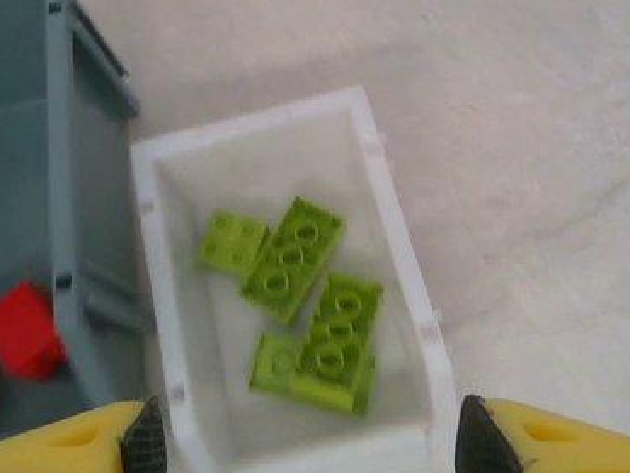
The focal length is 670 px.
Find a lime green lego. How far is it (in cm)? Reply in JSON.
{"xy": [234, 239], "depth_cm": 36.7}
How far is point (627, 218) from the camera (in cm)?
37.1
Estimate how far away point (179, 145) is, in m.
0.329
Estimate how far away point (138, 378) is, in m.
0.339
